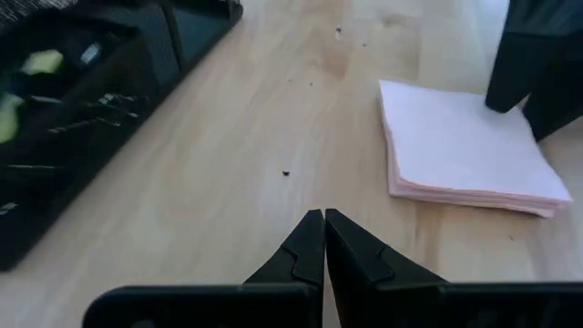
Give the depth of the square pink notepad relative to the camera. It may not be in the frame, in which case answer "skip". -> 14.0 centimetres.
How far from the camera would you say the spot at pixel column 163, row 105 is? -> 15.5 centimetres.
